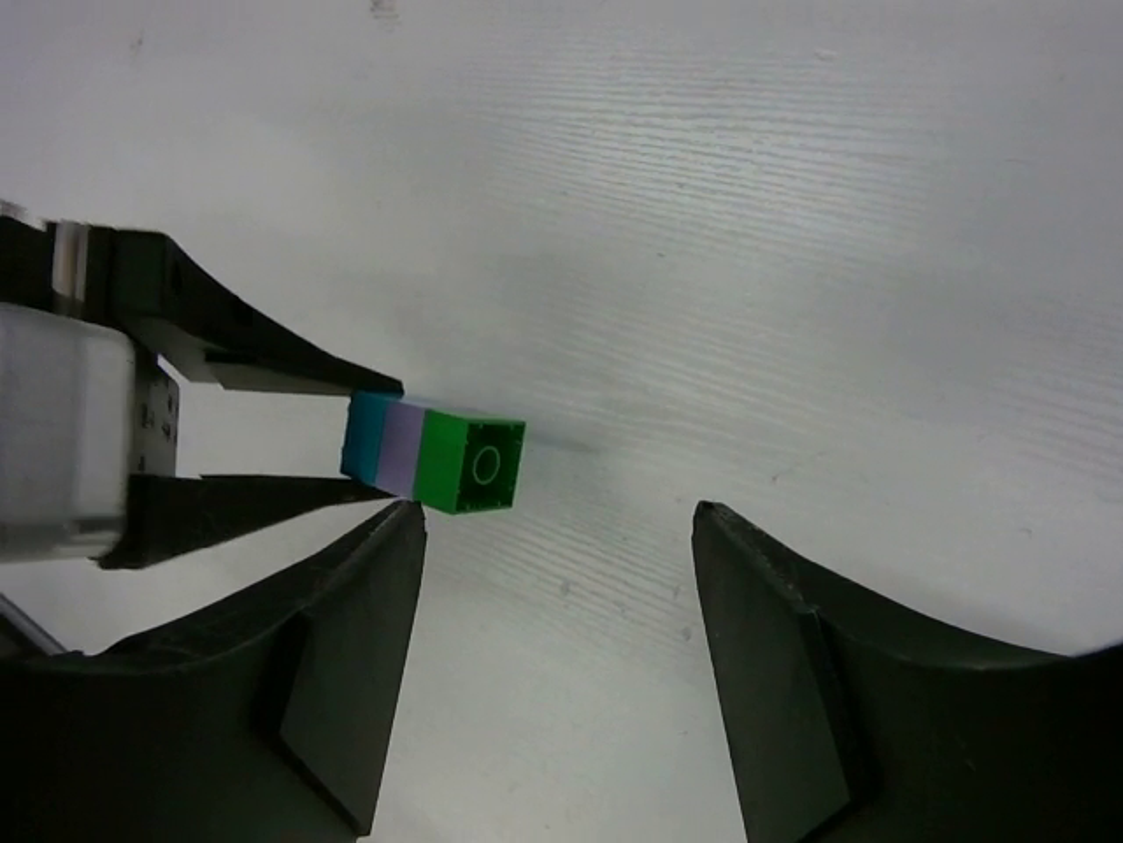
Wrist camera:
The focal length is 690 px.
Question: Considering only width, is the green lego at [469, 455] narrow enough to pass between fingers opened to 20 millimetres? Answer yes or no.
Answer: no

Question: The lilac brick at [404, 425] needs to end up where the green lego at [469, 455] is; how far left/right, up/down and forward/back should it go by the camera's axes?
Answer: 24 millimetres to the right / 10 millimetres down / 11 millimetres back

